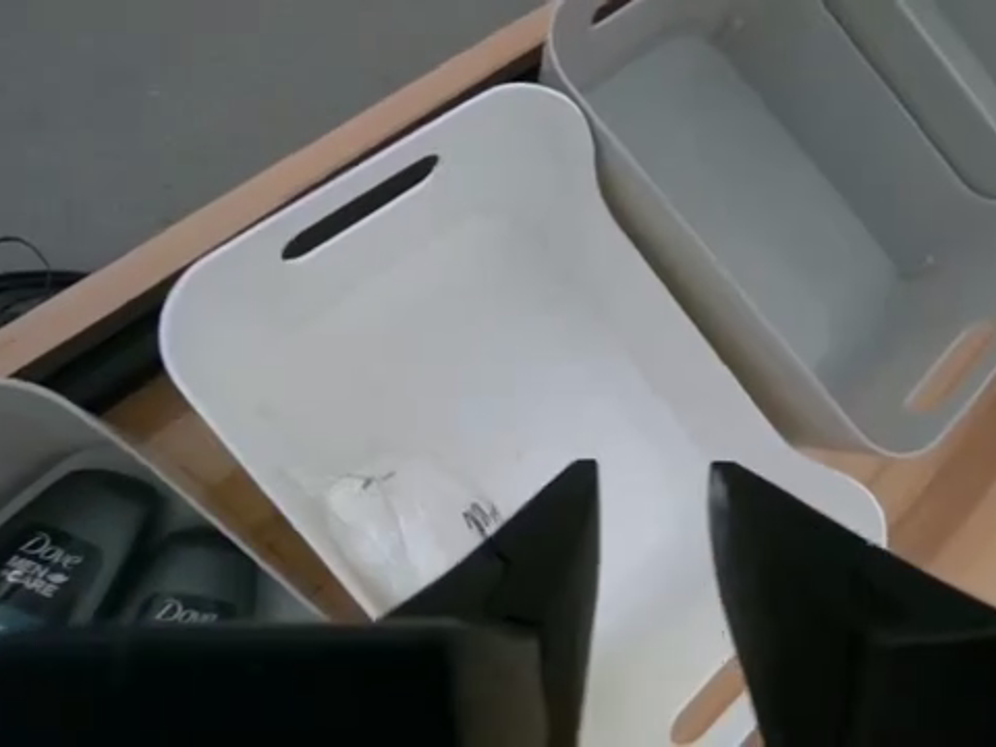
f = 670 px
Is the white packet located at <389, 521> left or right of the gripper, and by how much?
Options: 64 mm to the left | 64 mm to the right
64 mm to the left
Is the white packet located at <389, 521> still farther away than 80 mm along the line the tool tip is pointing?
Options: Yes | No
No
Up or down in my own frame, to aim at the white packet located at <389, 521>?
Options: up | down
down
